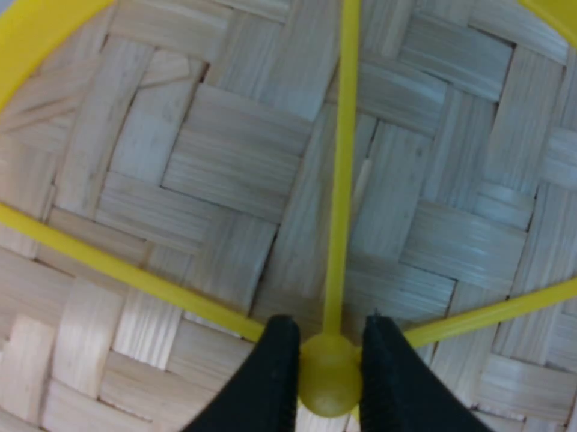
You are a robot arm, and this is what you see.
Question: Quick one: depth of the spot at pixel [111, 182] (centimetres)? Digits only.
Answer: 13.2

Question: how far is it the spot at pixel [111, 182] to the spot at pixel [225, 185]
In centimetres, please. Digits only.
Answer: 2.7

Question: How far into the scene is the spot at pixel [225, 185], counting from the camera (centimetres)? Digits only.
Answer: 12.8

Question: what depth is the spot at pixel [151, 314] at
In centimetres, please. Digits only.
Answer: 12.9

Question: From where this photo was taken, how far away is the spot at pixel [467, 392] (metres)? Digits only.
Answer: 0.124

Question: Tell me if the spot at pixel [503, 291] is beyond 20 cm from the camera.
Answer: No.

